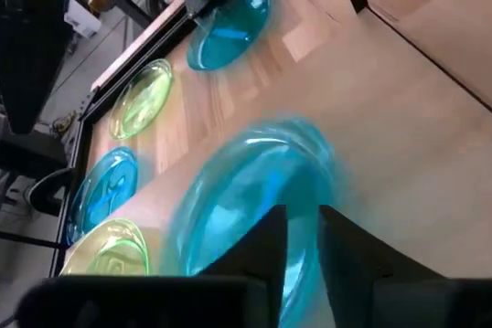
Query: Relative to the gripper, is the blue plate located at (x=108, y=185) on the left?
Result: Yes.
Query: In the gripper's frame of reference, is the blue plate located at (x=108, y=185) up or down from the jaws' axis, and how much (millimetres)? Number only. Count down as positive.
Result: 123
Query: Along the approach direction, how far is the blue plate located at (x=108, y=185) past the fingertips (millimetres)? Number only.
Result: 310
